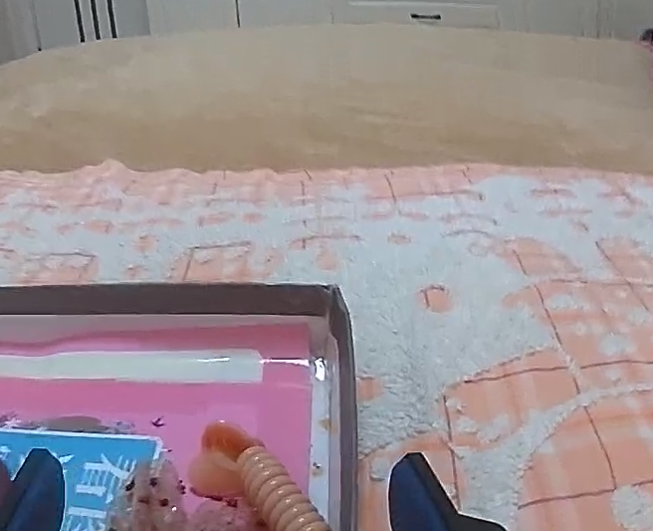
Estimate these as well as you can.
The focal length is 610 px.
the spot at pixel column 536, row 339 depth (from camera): 32.6 cm
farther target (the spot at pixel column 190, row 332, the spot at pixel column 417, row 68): the spot at pixel column 417, row 68
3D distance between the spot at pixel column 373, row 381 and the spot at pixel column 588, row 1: 263.5 cm
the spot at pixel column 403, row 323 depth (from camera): 33.9 cm
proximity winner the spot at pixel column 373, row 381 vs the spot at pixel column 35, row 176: the spot at pixel column 373, row 381
